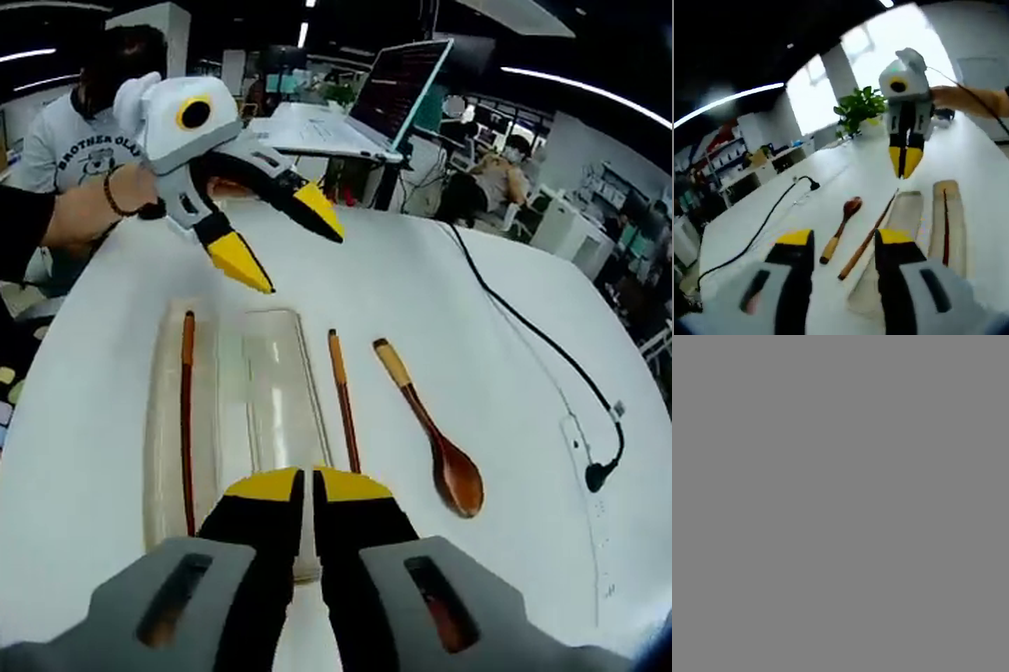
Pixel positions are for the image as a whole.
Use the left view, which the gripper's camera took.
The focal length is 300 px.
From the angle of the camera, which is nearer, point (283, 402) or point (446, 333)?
point (283, 402)

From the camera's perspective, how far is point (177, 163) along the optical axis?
0.544 feet

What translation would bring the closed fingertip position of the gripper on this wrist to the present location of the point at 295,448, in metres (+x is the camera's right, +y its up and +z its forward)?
(-0.027, -0.025, 0.069)

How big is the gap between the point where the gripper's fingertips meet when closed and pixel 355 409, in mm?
102

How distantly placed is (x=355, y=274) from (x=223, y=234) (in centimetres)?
20.6

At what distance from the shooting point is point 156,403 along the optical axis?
0.626 feet

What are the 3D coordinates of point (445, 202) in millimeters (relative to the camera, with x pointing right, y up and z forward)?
(753, 901, 1771)

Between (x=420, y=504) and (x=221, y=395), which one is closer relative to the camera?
(x=420, y=504)

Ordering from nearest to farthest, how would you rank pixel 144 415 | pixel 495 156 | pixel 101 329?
pixel 144 415 < pixel 101 329 < pixel 495 156

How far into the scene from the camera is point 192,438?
0.182 metres

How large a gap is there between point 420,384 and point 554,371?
224 millimetres

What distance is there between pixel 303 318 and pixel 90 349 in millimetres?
212

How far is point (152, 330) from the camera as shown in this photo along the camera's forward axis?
23.6 centimetres

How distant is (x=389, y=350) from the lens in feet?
0.883

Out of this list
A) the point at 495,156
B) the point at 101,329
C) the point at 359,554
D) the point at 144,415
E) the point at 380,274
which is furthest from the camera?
the point at 495,156

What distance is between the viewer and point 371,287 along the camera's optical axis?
342 mm

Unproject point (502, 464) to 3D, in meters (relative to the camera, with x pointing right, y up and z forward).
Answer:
(0.151, -0.113, 0.217)

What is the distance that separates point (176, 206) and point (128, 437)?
17.0 cm

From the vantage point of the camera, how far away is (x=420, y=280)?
37.5cm

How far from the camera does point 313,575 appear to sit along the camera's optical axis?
0.455 ft

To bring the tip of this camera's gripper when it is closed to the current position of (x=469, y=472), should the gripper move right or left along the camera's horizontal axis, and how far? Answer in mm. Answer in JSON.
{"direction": "right", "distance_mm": 107}

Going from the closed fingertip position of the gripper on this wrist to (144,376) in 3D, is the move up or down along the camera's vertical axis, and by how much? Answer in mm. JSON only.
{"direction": "up", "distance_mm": 22}

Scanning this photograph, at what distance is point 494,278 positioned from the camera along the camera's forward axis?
43.7 cm

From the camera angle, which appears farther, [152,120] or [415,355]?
[415,355]

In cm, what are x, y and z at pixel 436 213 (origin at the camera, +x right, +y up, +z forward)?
(69.8, 83.1, 182.3)

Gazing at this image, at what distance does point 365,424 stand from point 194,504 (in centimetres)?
13.9

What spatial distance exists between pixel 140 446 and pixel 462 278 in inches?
17.23
